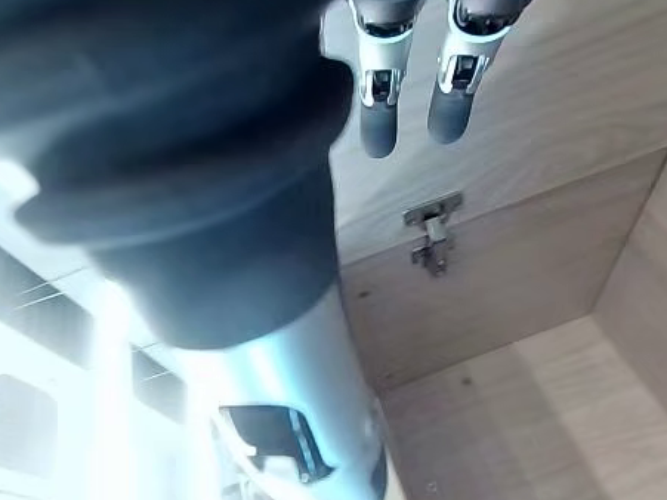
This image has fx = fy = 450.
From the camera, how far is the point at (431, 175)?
That's 15.7 in.
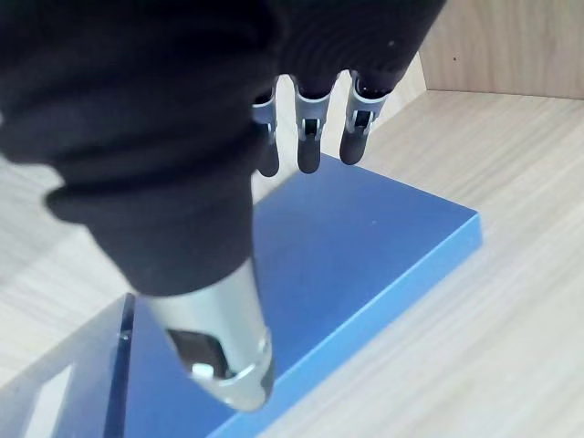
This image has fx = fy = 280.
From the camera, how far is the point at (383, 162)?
That's 13.2 in.
